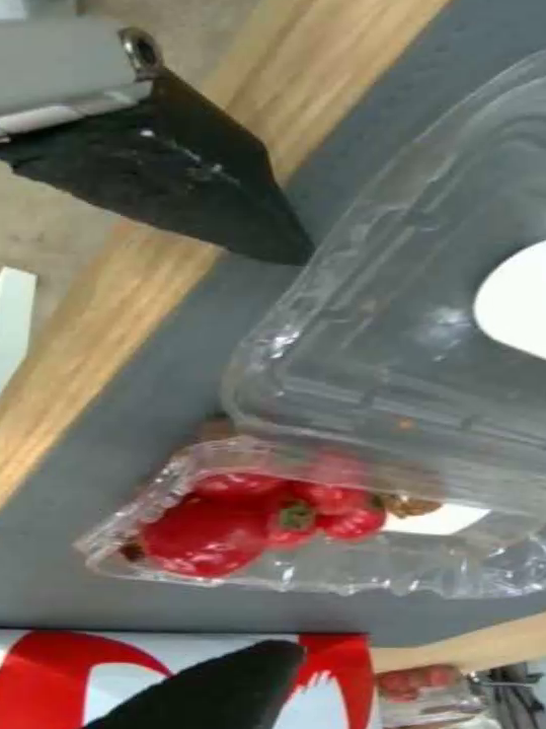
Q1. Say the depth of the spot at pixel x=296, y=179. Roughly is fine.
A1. Looks like 4 inches.

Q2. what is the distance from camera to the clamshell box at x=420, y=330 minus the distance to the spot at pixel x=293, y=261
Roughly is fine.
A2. Close to 1 inch.

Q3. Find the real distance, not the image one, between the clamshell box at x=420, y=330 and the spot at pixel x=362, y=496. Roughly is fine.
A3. Approximately 3 inches.

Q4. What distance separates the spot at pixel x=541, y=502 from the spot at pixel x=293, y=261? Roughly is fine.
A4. About 5 inches.

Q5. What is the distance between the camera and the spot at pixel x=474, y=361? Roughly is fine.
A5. About 6 inches.

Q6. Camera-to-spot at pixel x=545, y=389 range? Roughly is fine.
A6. It's about 7 inches away.

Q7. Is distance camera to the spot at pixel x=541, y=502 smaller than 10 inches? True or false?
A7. true

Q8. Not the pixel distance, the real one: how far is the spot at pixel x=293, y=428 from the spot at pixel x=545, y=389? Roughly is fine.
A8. Looks like 3 inches.

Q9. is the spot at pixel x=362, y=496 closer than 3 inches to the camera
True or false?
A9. false

